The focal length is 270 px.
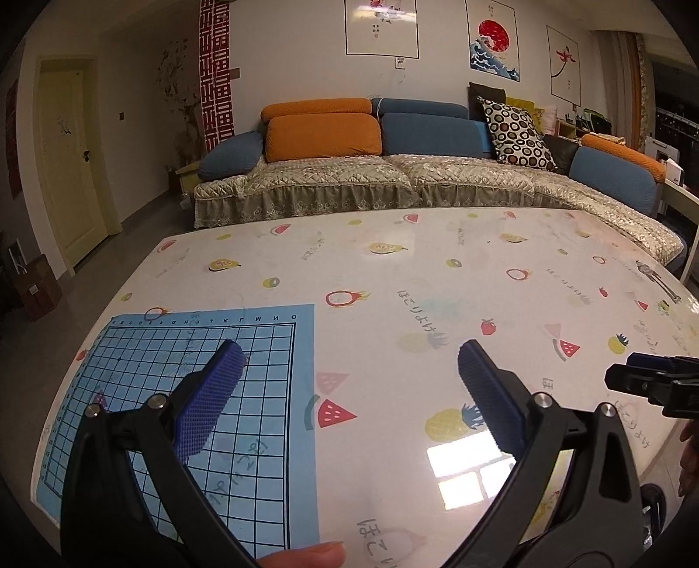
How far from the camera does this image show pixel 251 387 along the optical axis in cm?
23.9

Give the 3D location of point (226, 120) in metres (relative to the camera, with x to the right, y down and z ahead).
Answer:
(-0.994, -1.199, 1.727)

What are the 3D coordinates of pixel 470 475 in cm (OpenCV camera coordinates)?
(9.4, 16.2, 15.4)

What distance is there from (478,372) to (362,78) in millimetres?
2213

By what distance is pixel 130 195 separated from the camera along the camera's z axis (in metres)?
2.20

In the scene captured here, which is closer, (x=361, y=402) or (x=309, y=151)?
(x=361, y=402)

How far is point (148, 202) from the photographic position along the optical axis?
2527 mm

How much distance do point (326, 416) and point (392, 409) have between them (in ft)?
0.19

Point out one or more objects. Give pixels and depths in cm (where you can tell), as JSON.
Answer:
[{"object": "yellow door", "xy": [70, 166]}, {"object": "blue grid sheet", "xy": [161, 368], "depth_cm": 24.7}, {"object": "table", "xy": [437, 262], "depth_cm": 42.4}, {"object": "sofa", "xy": [393, 175], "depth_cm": 116.2}]

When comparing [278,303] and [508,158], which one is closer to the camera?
[278,303]

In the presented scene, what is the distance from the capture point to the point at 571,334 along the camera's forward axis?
0.865 feet

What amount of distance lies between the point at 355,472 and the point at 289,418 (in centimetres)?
7.7

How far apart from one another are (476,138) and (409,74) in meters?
0.75

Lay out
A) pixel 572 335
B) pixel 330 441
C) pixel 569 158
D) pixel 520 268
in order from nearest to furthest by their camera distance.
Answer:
pixel 330 441, pixel 572 335, pixel 520 268, pixel 569 158

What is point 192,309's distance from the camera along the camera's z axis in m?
0.34

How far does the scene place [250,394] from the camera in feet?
0.76

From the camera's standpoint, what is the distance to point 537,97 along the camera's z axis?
1796 millimetres

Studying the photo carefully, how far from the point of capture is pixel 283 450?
18.4 centimetres
